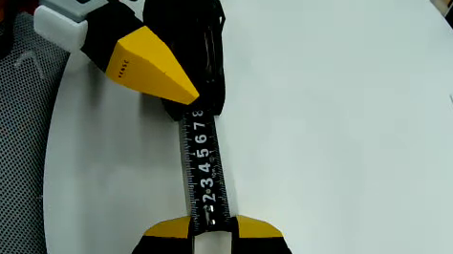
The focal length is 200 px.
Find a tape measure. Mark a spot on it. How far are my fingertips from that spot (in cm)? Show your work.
Where the fingertips would meet: at (219, 208), depth ~ 12.5 cm
Tape measure: at (209, 213), depth ~ 10.8 cm
Forward = object depth - fingertip depth = 10.8 - 12.5 = -1.7 cm
Right of the fingertips ~ -0.6 cm
Down from the fingertips ~ -0.6 cm
Straight-line distance = sqrt(forward**2 + right**2 + down**2) = sqrt((-1.7)**2 + (-0.6)**2 + (-0.6)**2) = 1.9 cm
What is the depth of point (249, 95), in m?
0.163
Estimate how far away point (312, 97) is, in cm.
16.0
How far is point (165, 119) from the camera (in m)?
0.159
